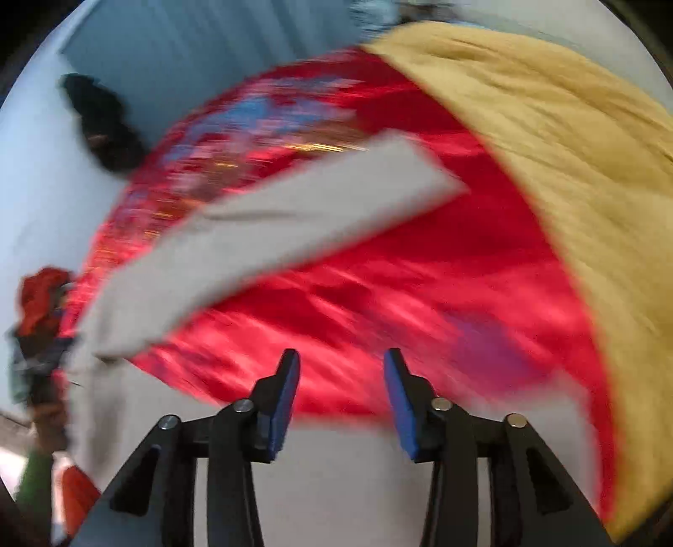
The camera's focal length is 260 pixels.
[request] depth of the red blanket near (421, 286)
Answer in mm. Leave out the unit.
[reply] 191
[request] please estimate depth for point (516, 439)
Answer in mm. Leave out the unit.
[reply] 55
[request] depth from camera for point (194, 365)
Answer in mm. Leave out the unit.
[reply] 219
